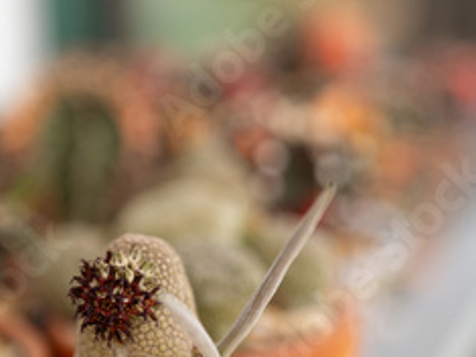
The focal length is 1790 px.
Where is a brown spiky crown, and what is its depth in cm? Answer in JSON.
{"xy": [114, 295], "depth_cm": 41.1}
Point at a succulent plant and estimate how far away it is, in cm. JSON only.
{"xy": [148, 355], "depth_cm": 41.7}
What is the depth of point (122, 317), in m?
0.411
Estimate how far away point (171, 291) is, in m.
0.416
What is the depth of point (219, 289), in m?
0.494
